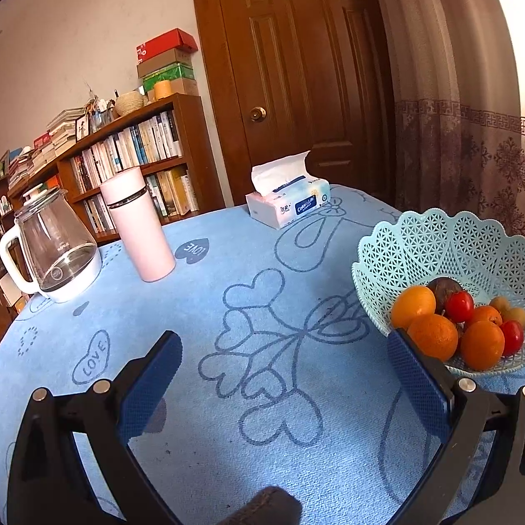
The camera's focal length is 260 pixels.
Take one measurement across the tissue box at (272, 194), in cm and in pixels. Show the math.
Physical size ≈ 12.8 cm
Edge pixels: (248, 208), (310, 174)
Size in pixels = √((310 - 248)² + (208 - 174)²) = 71 px
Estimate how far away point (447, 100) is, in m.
0.533
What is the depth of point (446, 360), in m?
0.142
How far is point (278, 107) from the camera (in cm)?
98.2
